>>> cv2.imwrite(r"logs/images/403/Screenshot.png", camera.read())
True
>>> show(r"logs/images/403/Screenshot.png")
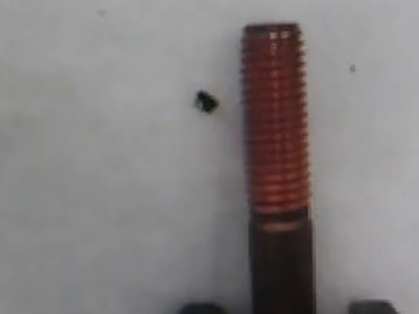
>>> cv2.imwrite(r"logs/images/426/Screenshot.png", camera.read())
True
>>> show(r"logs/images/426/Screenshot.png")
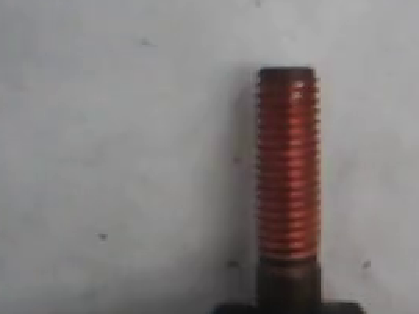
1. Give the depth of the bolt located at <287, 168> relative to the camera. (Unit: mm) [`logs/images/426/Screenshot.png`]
Approximately 107 mm.
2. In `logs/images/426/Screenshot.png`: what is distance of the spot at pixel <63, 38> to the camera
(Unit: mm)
It's about 115 mm away.
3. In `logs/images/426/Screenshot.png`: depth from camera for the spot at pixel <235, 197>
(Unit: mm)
I'd say 127 mm.
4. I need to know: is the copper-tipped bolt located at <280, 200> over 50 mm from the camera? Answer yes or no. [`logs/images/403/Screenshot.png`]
Yes.
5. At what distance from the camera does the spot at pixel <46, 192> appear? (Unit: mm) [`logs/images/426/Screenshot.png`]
That's 122 mm.
